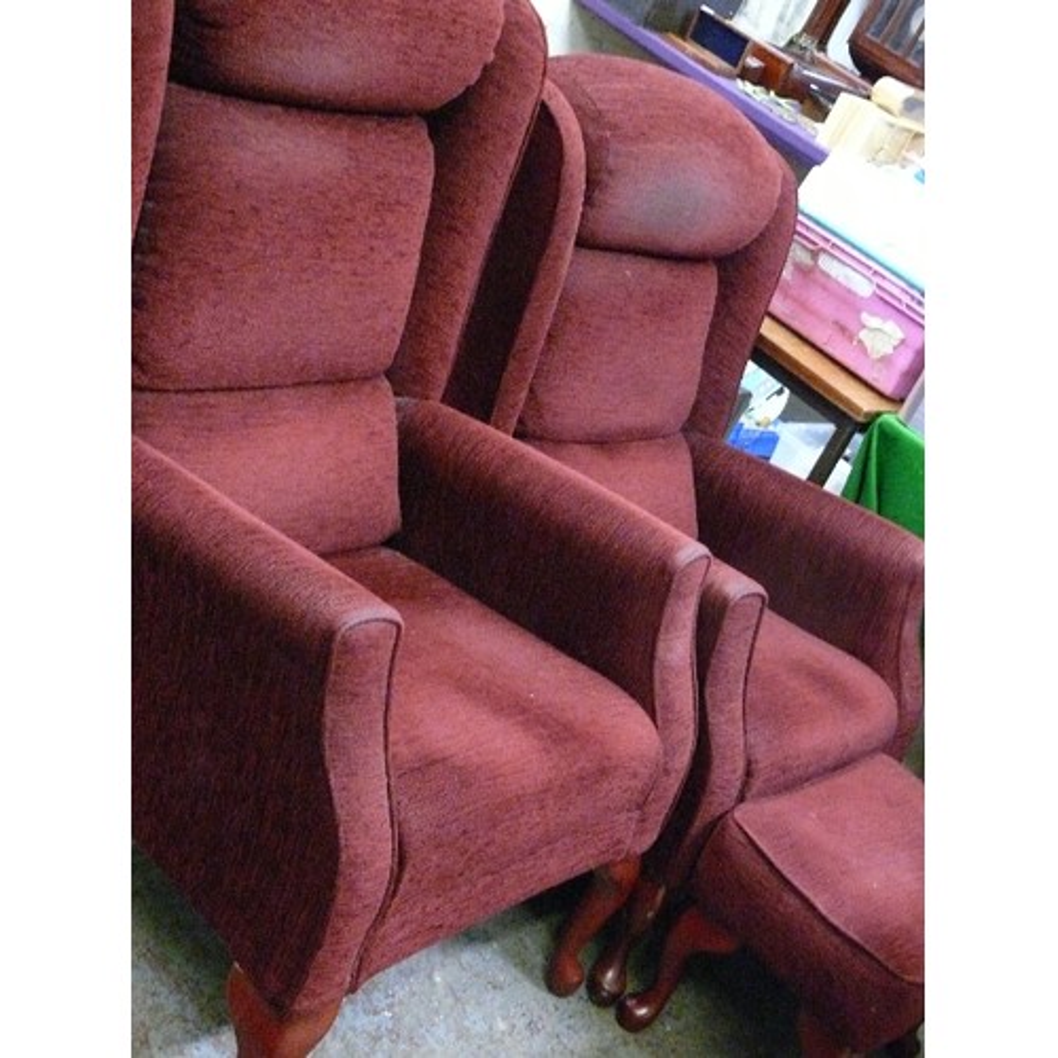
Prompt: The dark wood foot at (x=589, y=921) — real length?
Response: Roughly 0.21 meters.

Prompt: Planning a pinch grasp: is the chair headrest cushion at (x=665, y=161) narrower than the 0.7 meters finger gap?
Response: Yep.

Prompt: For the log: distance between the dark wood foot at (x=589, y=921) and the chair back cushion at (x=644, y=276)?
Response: Roughly 0.95 meters.

